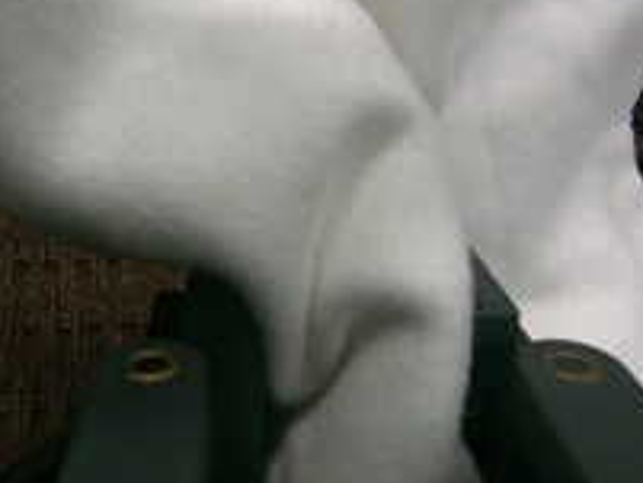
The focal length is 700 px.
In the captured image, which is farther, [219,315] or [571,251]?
[571,251]

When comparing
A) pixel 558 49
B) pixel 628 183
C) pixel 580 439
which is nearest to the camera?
pixel 580 439

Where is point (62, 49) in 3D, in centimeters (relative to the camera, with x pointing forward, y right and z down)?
(6.8, -2.7, -2.0)

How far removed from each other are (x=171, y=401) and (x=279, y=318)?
17 millimetres

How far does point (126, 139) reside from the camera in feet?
0.230

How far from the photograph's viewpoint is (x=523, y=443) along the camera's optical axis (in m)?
0.071

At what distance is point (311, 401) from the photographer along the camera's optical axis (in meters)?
0.082

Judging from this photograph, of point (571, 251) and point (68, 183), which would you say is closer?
point (68, 183)

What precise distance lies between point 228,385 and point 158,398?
0.012 metres

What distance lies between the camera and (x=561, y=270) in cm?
12.6

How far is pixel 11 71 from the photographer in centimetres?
6.8

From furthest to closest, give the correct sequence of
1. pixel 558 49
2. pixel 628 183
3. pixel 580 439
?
pixel 628 183 > pixel 558 49 > pixel 580 439

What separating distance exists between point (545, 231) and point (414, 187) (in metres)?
0.055

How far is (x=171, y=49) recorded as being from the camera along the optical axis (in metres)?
0.072

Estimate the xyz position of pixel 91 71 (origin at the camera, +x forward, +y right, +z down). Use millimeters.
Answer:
(70, -24, -18)

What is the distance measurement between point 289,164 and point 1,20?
0.033m

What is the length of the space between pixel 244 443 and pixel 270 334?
12 millimetres

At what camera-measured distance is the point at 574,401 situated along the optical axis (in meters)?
0.070

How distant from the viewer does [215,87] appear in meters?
0.072

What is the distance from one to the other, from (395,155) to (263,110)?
0.015 metres

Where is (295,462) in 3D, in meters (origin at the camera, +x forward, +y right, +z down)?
(0.082, -0.003, 0.025)

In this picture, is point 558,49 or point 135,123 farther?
point 558,49

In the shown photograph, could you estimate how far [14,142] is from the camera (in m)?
0.070
